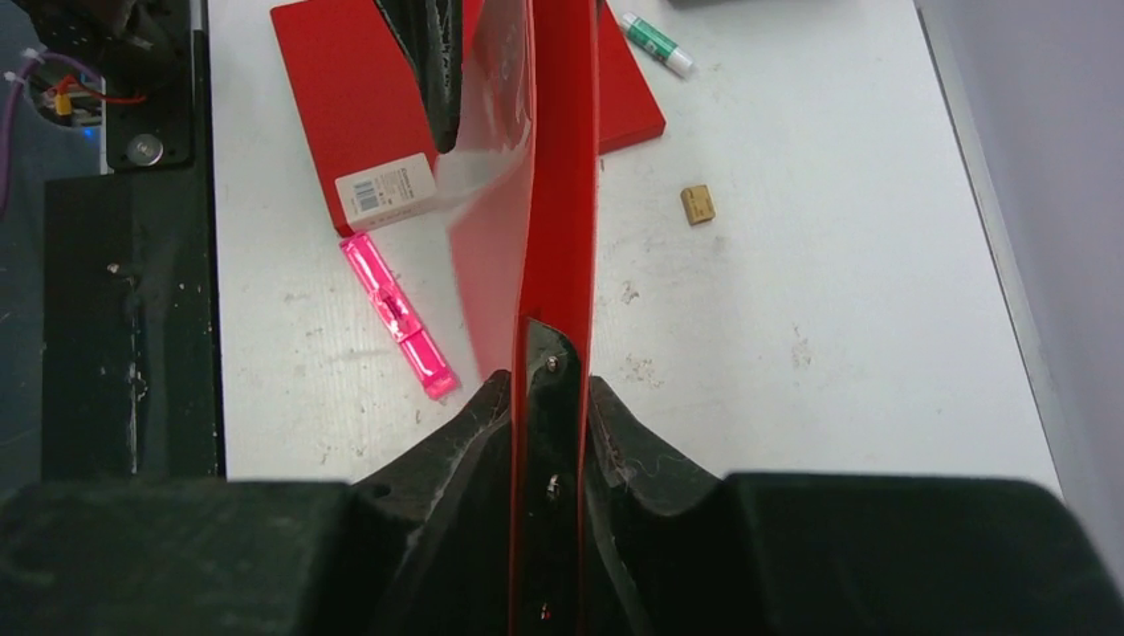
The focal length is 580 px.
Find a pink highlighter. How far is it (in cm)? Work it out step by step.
Location: (385, 292)
Edge pixels: (350, 237), (446, 393)
Span in the image = sqrt((446 - 350)^2 + (393 - 237)^2) = 183 px
Real span ≈ 16.0 cm
Depth = focal length * real span / span in the image = 580 * 16.0 / 183 = 50.7 cm
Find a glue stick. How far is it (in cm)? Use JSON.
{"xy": [638, 29], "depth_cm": 54.7}
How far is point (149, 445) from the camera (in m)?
0.46
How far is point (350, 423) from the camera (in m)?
0.47
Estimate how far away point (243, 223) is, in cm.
50.0
